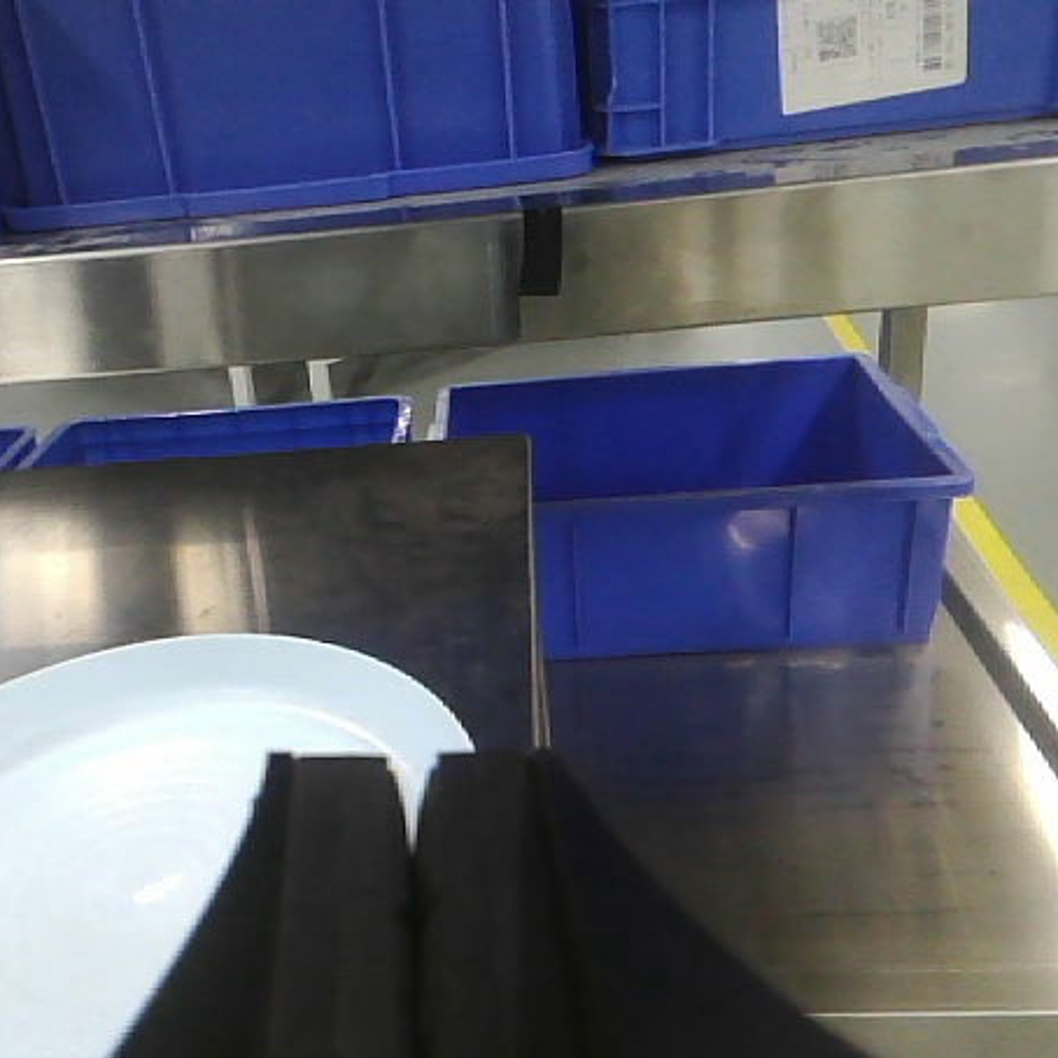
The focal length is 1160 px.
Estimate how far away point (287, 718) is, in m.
0.352
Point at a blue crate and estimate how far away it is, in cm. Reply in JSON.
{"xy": [728, 506], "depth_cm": 103.7}
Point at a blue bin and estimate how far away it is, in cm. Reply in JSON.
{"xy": [154, 106], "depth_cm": 62.2}
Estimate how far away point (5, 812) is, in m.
0.326
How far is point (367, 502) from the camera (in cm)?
50.3
